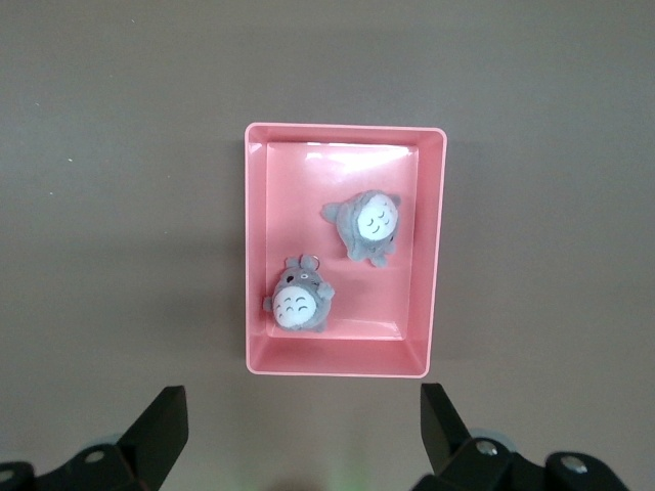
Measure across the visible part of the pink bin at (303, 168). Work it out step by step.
Actual span ≈ 24.5 cm
Opposite edges: (245, 248), (437, 252)
Span in the image = √((437 - 245)² + (252 - 248)²) = 192 px
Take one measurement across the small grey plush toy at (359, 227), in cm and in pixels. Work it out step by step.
Actual span ≈ 9.1 cm
Opposite edges: (358, 260), (361, 193)
Span in the image = √((361 - 358)² + (260 - 193)²) = 67 px
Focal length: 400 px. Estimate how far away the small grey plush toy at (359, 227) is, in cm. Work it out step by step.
Distance = focal length · actual span / span in the image = 400 · 9.1 / 67 = 54.3 cm
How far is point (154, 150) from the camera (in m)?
0.571
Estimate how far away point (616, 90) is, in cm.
55.5
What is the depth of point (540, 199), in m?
0.582
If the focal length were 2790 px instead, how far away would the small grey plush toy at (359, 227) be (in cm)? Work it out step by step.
Distance = focal length · actual span / span in the image = 2790 · 9.1 / 67 = 378.9 cm
